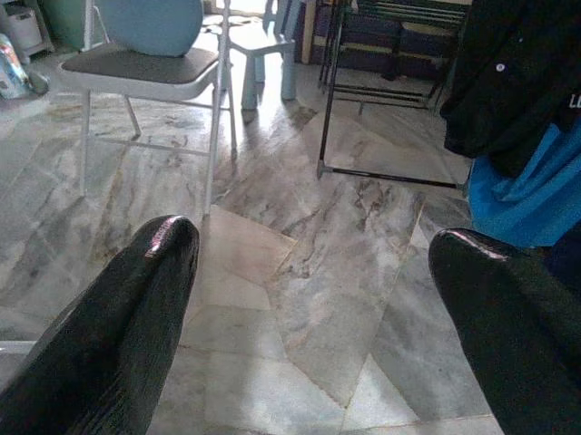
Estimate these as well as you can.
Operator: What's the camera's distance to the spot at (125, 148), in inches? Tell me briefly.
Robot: The distance between the lens and the spot at (125, 148) is 53.1 in.
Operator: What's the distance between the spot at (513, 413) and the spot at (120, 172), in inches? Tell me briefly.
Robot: The real-world distance between the spot at (513, 413) and the spot at (120, 172) is approximately 52.6 in.
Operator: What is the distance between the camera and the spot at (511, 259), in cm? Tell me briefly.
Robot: The spot at (511, 259) is at a depth of 7.4 cm.
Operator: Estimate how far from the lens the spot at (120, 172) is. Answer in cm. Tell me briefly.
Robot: The distance between the lens and the spot at (120, 172) is 123.8 cm.
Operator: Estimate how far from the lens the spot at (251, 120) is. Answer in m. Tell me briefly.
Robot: The camera sees the spot at (251, 120) at a depth of 1.601 m.
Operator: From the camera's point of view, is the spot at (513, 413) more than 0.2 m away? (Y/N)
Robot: N
